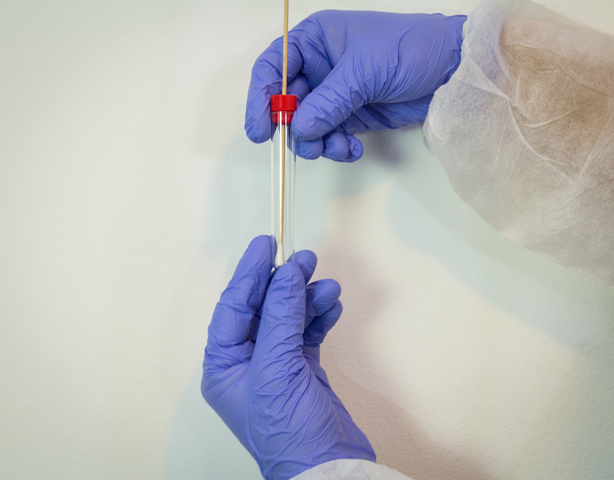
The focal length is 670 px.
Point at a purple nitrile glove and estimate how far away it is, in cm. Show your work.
Location: (353, 76)
Edge pixels: (245, 116), (460, 37)
Span in pixels = sqrt((460 - 245)**2 + (116 - 37)**2) = 229 px
True span ~ 16.0 cm
Distance from the camera = focal length * true span / span in pixels = 670 * 16.0 / 229 = 46.8 cm
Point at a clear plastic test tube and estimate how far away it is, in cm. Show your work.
Location: (283, 175)
Edge pixels: (282, 95), (282, 264)
Span in pixels = 264 - 95 = 169 px
True span ~ 11.6 cm
Distance from the camera = focal length * true span / span in pixels = 670 * 11.6 / 169 = 46.0 cm
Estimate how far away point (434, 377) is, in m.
0.500
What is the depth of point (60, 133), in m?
0.502
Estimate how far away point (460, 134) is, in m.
0.456
